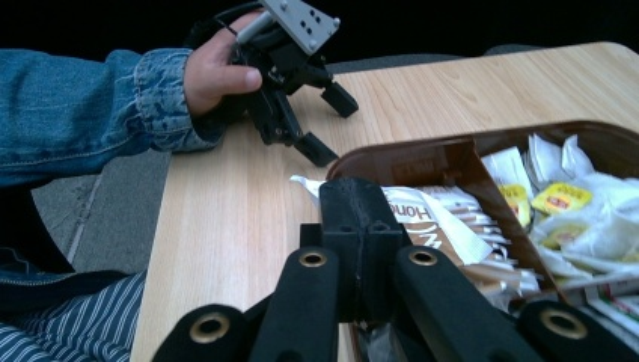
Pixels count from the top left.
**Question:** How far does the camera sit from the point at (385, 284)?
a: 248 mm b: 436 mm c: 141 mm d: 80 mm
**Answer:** d: 80 mm

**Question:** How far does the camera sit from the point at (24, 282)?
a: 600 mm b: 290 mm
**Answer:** b: 290 mm

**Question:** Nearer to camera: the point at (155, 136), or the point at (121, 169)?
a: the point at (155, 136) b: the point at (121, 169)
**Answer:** a: the point at (155, 136)

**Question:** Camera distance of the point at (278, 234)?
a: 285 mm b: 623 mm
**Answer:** a: 285 mm

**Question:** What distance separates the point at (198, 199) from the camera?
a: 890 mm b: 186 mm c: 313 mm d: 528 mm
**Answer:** c: 313 mm

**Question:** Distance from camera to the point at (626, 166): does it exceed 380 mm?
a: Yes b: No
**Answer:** b: No

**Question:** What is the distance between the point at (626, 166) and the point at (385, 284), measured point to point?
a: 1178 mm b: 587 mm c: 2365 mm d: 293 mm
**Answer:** d: 293 mm

